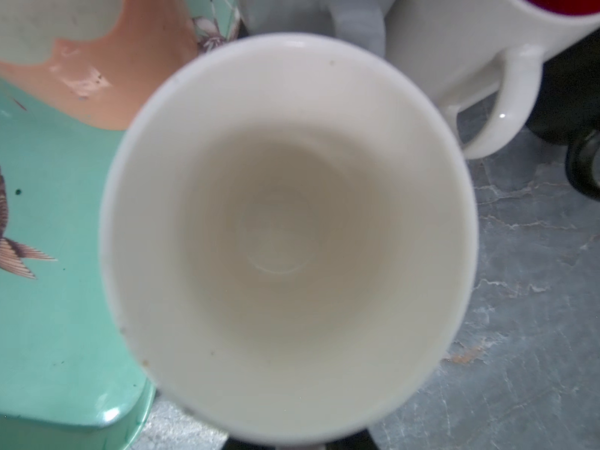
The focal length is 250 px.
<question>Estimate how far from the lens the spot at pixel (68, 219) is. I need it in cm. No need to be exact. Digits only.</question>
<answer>14</answer>
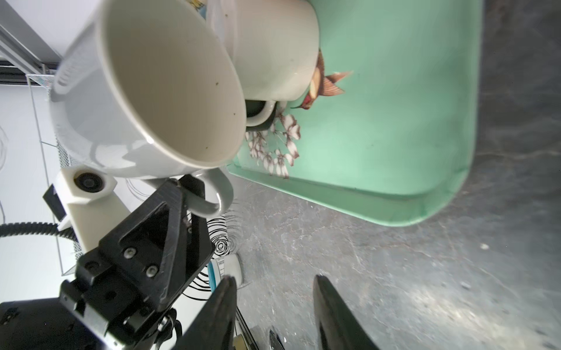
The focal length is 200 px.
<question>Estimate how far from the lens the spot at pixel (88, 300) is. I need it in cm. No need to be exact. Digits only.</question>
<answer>13</answer>
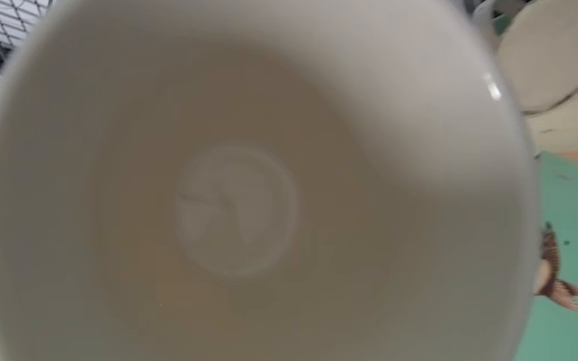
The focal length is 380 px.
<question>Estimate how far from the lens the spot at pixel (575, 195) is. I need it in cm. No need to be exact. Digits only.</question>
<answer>28</answer>
